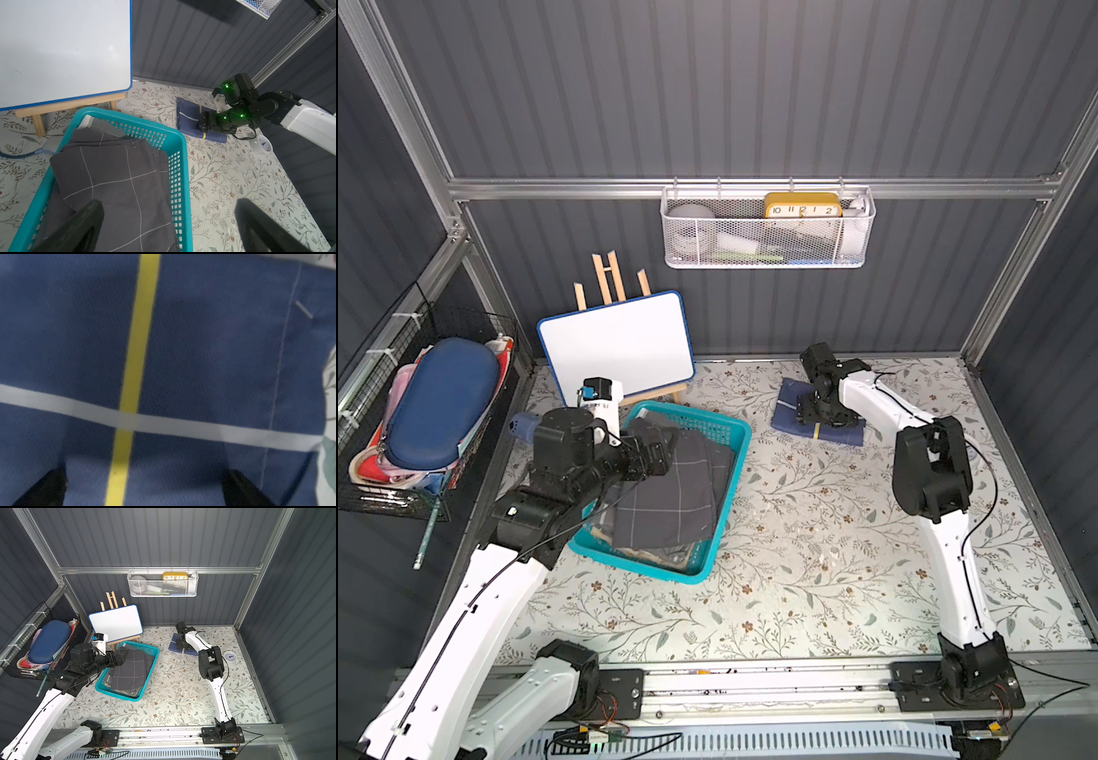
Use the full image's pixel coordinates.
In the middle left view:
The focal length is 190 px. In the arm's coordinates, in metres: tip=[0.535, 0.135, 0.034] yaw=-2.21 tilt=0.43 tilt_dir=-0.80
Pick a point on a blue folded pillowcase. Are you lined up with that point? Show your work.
Blue folded pillowcase: pixel (1, 323)
Where the gripper would land: (147, 479)
Gap right in the image ≈ -0.069 m
Gap up in the image ≈ 0.071 m
Image right, in the arm's axes = (cos(yaw), sin(yaw)) = (cos(-2.21), sin(-2.21)) = (-0.597, -0.803)
Image up, in the arm's axes = (-sin(yaw), cos(yaw)) = (0.803, -0.597)
Move = gap right * image right + gap up * image up = -0.069 * (-0.597, -0.803) + 0.071 * (0.803, -0.597) = (0.098, 0.013) m
Goal = tip + move = (0.535, 0.135) + (0.098, 0.013) = (0.633, 0.148) m
Length of the move = sqrt(0.098^2 + 0.013^2) = 0.099 m
Lined up (within 0.02 m)? 0.099 >= 0.02, so no
